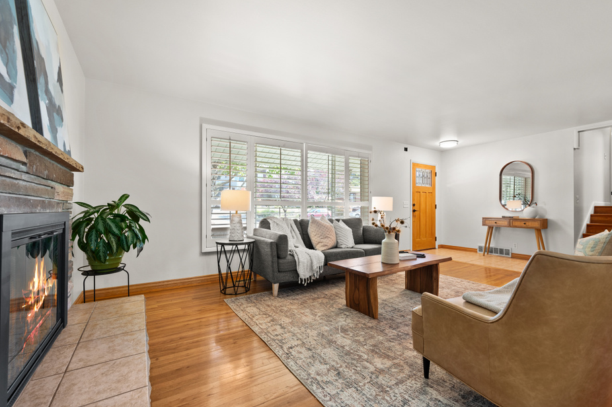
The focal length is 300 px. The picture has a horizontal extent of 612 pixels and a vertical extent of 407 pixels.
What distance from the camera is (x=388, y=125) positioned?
16.9 feet

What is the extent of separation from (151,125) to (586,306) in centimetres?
420

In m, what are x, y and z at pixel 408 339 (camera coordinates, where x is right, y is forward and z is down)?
(0.79, 2.28, 1.05)

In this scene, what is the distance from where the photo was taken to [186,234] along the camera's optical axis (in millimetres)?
3942

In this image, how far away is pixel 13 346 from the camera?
1.15 metres

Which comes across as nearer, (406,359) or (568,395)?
(568,395)

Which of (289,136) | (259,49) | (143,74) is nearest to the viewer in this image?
(259,49)

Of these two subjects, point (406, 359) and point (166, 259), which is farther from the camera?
point (166, 259)

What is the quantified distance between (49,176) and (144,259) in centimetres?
226

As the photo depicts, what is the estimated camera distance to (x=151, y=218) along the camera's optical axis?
12.2 ft

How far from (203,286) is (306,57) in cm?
303

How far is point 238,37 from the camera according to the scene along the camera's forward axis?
250 cm

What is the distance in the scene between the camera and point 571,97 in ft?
12.2

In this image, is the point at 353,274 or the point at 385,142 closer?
the point at 353,274

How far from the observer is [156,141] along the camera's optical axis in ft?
12.4

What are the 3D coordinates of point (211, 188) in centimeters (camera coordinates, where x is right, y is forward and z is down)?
(-129, 413, -20)

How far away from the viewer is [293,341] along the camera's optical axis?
228 cm

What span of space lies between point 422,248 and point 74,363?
6736mm

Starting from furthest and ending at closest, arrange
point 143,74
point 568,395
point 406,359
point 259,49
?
point 143,74 → point 259,49 → point 406,359 → point 568,395

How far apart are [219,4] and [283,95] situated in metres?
1.71

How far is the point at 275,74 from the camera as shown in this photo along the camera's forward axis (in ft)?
10.4

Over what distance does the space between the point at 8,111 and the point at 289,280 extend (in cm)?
293

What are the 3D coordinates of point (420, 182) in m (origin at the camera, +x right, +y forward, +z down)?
(2.71, 6.97, -0.49)
